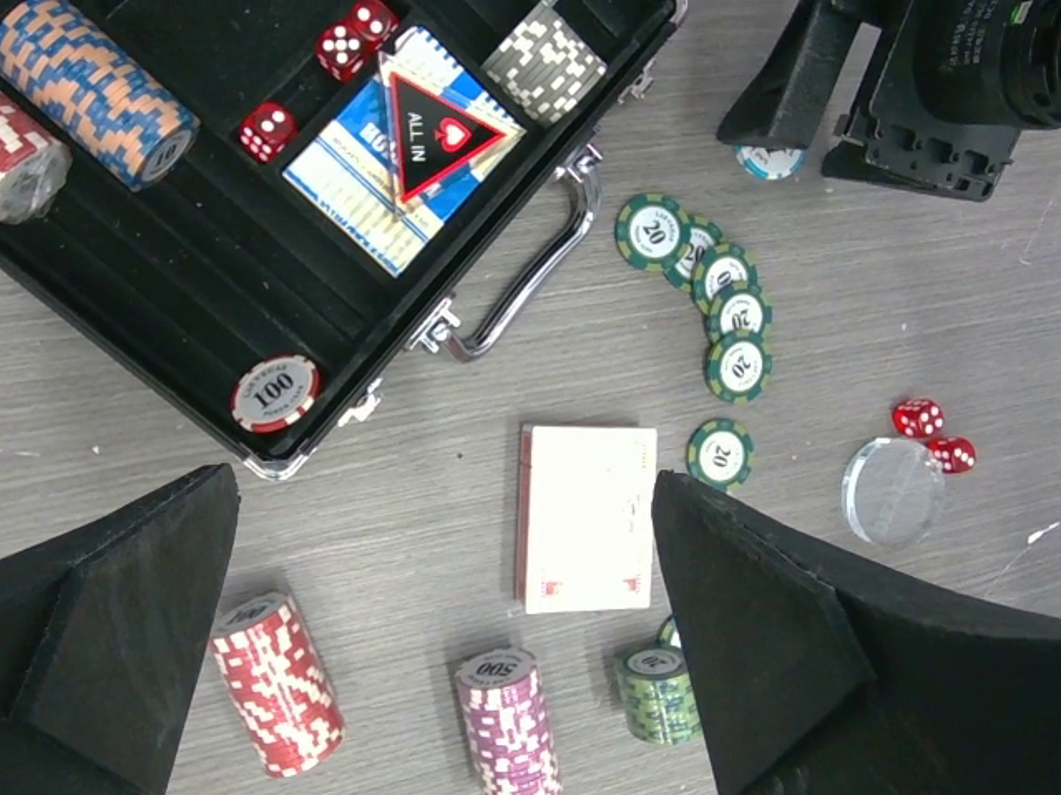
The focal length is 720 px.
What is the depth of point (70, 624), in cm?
8.6
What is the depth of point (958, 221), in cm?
41.8
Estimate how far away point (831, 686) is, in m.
0.080
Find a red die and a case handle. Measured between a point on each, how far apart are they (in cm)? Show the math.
Red die: at (266, 130), depth ≈ 30.0 cm
Case handle: at (432, 337), depth ≈ 31.7 cm
Difference in the image plane ≈ 11.0 cm
Depth difference = 31.7 − 30.0 = 1.7 cm
Total distance = √(difference in the image plane² + depth difference²) = √(11.0² + 1.7²) = 11.1 cm
